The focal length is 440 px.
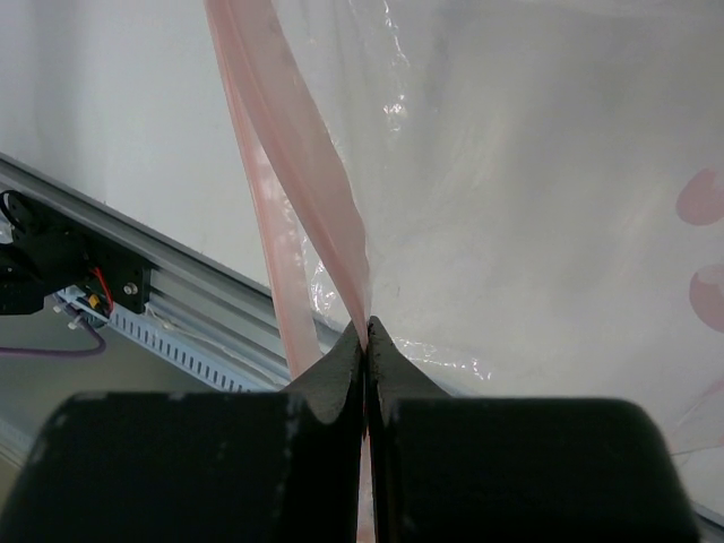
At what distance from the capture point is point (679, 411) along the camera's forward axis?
1.049ft

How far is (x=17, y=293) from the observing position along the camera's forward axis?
1.359 feet

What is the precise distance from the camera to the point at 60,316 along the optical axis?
0.578 m

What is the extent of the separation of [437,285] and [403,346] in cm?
7.0

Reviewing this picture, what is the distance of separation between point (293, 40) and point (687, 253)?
30.7 centimetres

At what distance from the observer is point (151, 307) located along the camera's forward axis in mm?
488

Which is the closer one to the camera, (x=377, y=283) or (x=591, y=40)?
(x=591, y=40)

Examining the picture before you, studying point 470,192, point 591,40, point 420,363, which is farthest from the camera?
point 420,363

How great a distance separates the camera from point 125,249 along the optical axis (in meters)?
0.460

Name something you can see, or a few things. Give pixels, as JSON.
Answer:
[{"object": "pink zipper strip", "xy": [289, 148]}]

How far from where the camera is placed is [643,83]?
0.254 metres

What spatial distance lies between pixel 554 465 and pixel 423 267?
326 millimetres

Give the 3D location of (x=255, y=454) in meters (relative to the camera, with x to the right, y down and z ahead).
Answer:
(-0.008, 0.013, 0.032)

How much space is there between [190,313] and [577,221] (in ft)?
1.261

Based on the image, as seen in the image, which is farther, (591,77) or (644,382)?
(644,382)

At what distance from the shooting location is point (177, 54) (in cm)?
36.5

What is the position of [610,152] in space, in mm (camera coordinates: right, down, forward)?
(152, -77, 274)

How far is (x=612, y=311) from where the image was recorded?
12.23 inches
